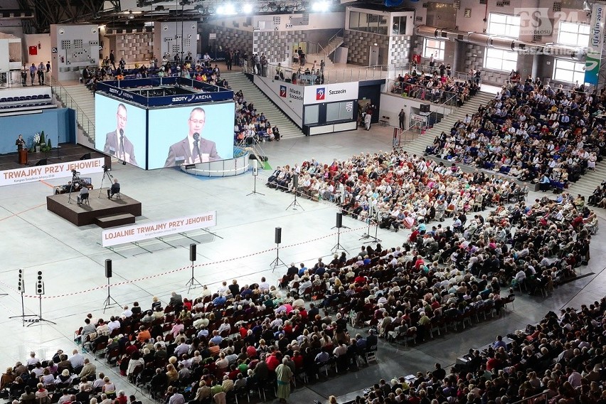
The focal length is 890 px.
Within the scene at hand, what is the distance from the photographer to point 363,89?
5472cm

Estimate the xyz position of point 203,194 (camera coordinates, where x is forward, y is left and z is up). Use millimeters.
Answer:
(39125, 4400, 329)

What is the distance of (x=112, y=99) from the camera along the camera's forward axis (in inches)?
1310

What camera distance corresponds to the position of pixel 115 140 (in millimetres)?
33688

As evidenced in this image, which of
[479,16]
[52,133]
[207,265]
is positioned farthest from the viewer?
[479,16]

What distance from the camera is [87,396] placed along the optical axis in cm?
1953

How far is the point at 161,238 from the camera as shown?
108 ft

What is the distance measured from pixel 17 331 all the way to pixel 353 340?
940 cm

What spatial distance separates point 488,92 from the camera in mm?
51156

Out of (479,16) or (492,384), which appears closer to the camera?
(492,384)

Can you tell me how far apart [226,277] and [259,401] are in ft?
27.1

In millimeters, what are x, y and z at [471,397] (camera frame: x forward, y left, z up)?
(19109, -3617, -4214)

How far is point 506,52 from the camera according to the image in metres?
53.6

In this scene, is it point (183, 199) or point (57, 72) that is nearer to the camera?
point (183, 199)

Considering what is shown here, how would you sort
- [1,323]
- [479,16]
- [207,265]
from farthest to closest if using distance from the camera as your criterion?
[479,16]
[207,265]
[1,323]

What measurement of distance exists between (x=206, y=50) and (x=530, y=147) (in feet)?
80.8

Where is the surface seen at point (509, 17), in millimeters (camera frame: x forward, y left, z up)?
(52781, -12273, 10963)

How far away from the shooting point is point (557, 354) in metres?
22.1

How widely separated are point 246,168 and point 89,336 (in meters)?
20.7

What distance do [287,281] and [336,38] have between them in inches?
1343

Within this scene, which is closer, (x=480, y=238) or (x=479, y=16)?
(x=480, y=238)

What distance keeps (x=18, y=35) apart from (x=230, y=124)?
69.7ft

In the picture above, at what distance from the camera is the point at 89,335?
23.1m
